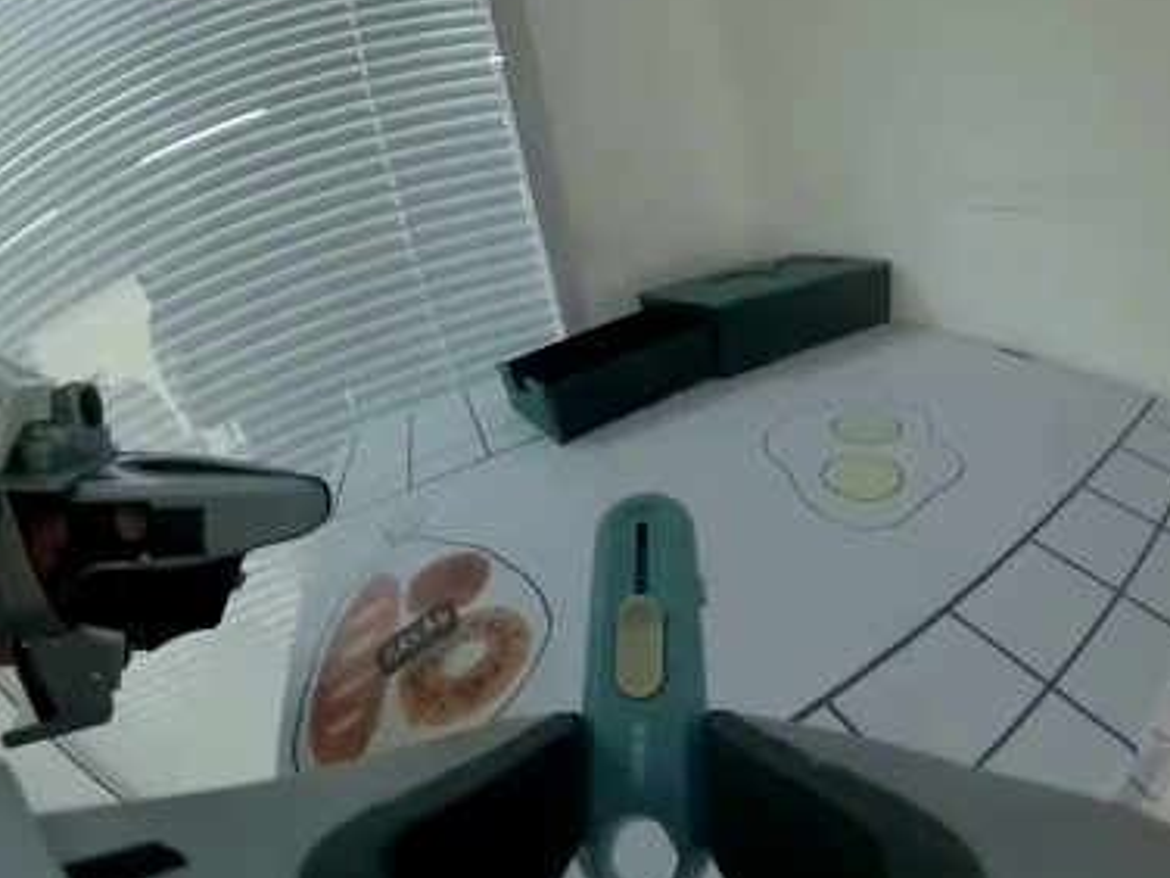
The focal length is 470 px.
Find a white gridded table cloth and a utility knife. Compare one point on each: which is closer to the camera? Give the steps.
White gridded table cloth: pixel (1015, 558), depth ≈ 18.2 cm
Utility knife: pixel (636, 618), depth ≈ 10.6 cm
Compare the depths: 10.6 < 18.2
Closer to the camera: utility knife
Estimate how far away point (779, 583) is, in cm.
20.3
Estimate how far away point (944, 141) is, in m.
0.330
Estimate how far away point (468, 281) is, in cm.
52.3
